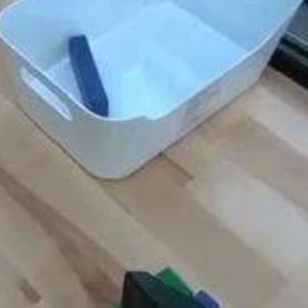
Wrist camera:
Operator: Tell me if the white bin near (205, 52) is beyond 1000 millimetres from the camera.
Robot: No
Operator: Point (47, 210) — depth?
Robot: 395 millimetres
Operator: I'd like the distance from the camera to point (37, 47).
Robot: 446 millimetres
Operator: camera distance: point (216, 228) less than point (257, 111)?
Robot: Yes
